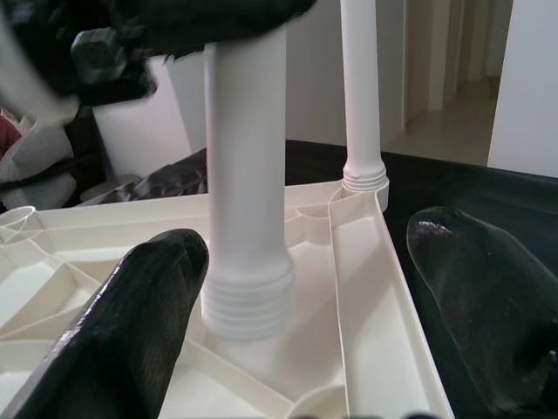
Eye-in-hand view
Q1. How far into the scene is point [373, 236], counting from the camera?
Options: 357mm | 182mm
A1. 357mm

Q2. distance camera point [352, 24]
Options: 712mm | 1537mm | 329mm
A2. 329mm

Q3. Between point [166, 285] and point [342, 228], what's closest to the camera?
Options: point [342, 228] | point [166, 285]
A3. point [166, 285]

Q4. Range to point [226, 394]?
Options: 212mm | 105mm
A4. 212mm

